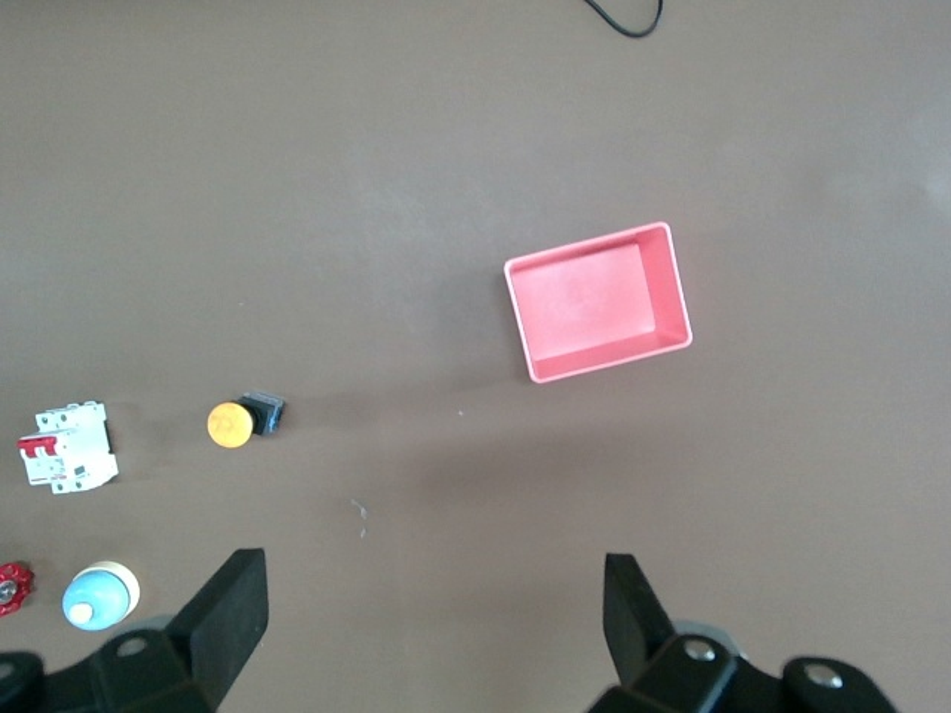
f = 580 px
Measure the pink bin near (599, 300) to the yellow button near (229, 419), straight line.
A. 165 cm B. 76 cm C. 35 cm
C

Check whether the width of the yellow button near (229, 419) is under 2 cm.
A. No B. Yes
A

